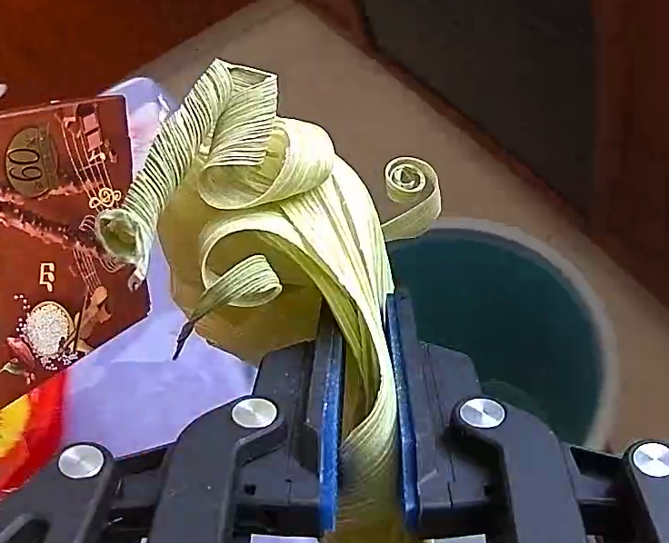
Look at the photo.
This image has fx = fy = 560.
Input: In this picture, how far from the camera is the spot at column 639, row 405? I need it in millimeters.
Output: 650 millimeters
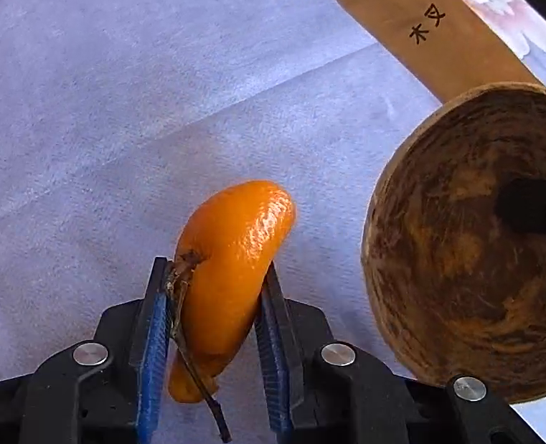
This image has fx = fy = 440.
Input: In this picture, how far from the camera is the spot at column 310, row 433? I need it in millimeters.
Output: 71 millimeters
